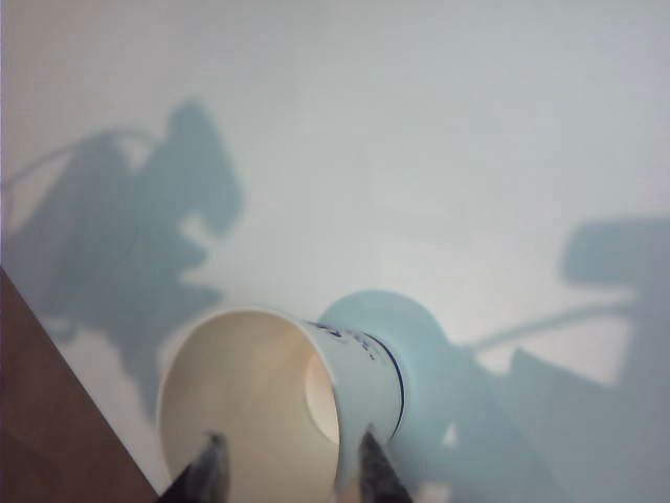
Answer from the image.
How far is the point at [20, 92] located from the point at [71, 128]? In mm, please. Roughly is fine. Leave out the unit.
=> 84
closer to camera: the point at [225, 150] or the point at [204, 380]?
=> point at [204, 380]
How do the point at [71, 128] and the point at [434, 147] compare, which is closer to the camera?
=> point at [434, 147]
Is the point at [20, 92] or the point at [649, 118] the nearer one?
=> point at [649, 118]
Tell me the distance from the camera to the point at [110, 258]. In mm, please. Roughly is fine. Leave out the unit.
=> 316
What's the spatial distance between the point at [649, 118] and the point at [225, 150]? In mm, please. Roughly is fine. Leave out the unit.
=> 212
